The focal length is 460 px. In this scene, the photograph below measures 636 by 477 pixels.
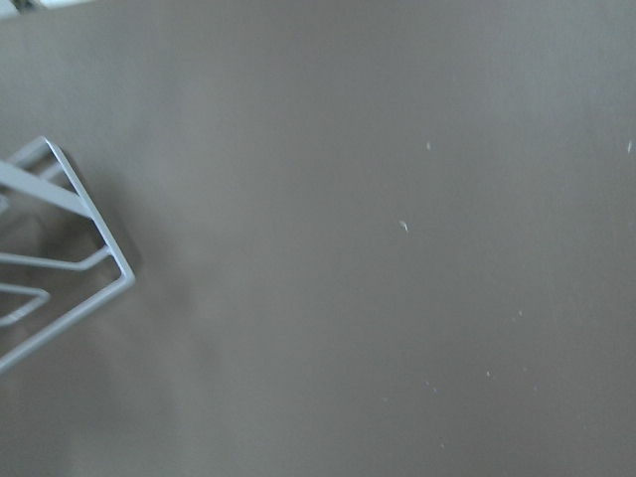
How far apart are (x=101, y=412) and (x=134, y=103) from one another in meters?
0.242

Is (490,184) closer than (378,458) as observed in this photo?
No

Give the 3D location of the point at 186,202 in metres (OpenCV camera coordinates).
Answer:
(-0.103, -0.030, 0.361)

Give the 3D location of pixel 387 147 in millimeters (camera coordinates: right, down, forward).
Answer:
(53, -72, 357)

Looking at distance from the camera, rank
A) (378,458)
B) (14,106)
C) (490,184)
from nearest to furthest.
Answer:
(378,458)
(490,184)
(14,106)

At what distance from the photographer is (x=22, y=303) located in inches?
13.99

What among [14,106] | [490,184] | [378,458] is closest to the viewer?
[378,458]

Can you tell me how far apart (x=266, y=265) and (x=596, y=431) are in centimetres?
25.9

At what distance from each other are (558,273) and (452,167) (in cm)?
10.9

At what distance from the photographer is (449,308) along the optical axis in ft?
1.101

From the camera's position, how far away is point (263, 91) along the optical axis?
0.371m

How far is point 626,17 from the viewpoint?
359 millimetres

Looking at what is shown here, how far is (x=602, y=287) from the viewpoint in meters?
0.330

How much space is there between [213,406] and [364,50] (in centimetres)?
29.8

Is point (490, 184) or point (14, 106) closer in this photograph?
point (490, 184)

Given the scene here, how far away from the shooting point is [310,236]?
351 mm

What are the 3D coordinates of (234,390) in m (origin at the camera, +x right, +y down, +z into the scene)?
(-0.062, 0.109, 0.337)

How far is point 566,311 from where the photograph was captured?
33.0 cm

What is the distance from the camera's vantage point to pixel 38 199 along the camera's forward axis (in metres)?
0.368

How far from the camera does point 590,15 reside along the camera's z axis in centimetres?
36.2

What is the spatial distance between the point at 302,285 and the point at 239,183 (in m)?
0.094

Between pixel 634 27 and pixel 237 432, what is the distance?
43.2cm

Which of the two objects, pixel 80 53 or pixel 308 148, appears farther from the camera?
pixel 80 53
